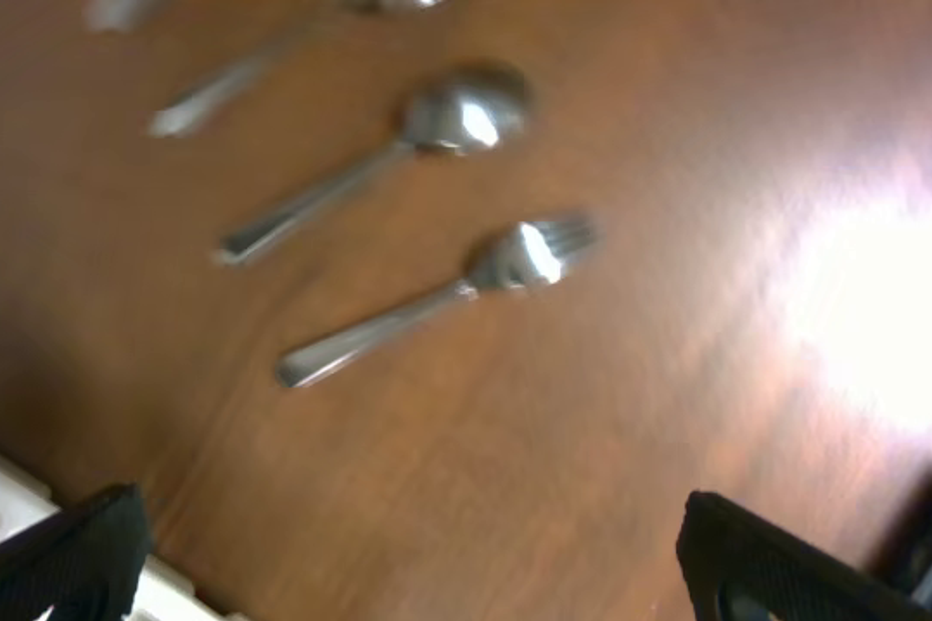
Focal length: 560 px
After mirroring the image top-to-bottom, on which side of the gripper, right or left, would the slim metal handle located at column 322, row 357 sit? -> Left.
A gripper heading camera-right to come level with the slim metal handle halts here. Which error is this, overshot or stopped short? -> Overshot.
